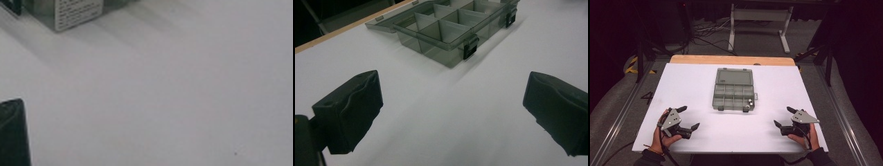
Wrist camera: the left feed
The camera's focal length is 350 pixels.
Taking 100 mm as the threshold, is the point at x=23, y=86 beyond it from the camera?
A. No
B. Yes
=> B
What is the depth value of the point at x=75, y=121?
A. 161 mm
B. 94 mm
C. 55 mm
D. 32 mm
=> A
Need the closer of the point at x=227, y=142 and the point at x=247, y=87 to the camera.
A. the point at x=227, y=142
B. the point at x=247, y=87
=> A
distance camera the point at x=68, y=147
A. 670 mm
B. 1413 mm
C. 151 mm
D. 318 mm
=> C
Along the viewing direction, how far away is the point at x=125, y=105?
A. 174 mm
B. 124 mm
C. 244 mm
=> A
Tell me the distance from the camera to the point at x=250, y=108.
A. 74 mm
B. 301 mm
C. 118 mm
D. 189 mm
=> D
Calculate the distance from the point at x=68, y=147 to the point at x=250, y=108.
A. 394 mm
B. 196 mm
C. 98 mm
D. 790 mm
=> C
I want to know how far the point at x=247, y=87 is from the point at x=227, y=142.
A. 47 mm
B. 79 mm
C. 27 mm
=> A
